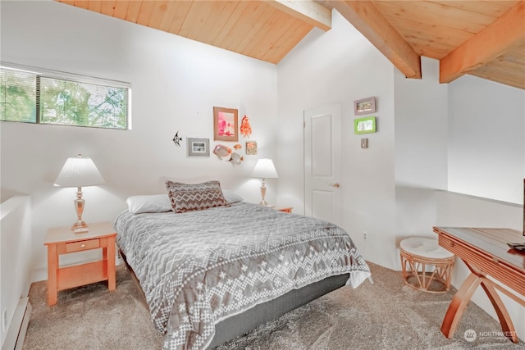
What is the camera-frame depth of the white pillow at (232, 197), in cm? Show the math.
Opposite edges: (222, 190), (242, 201)
Actual span across the view ≈ 29.5 cm
Span in the image = sqrt((242 - 222)^2 + (201 - 190)^2) = 23 px
Focal length ≈ 260 px
Depth = focal length * actual span / span in the image = 260 * 29.5 / 23 = 333.5 cm
